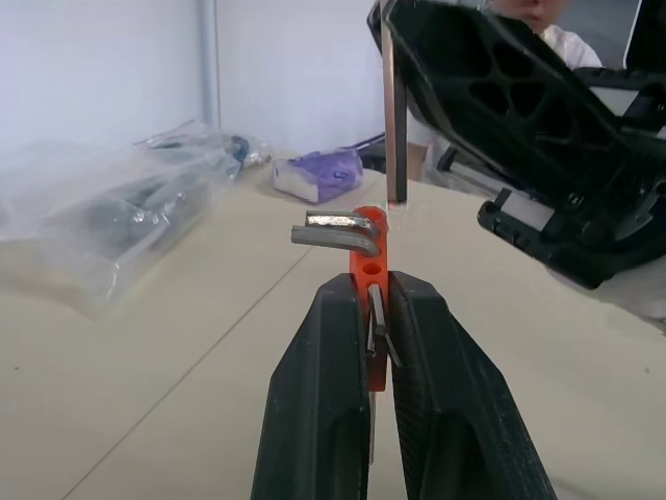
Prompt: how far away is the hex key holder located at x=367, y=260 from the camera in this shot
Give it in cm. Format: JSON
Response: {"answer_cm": 9.2}

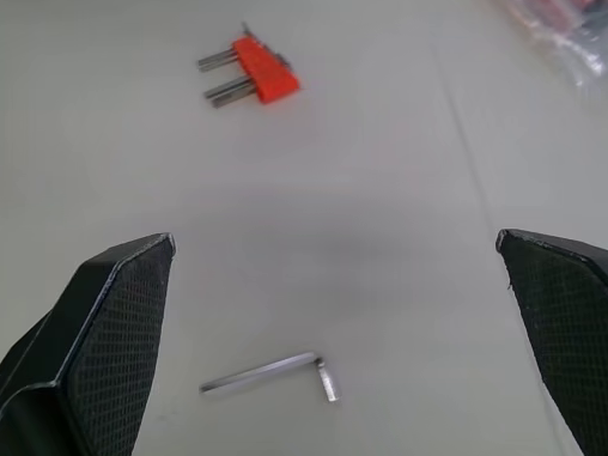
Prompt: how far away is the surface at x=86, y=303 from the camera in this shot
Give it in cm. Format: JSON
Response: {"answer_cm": 6.5}

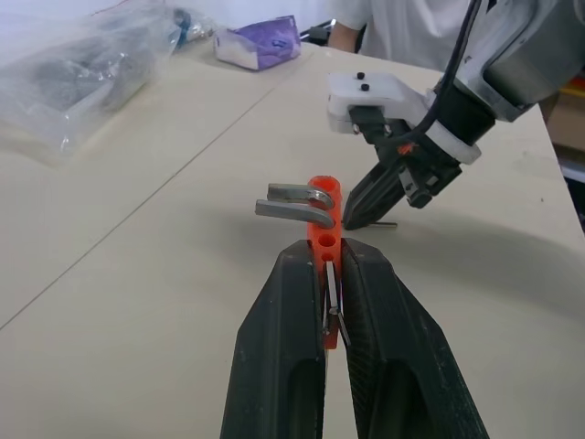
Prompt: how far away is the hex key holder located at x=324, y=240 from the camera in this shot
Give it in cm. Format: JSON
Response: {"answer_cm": 9.4}

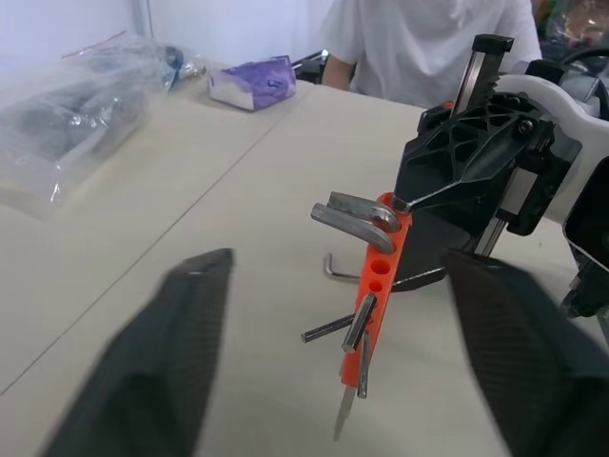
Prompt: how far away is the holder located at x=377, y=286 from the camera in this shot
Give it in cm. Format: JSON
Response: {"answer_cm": 9.9}

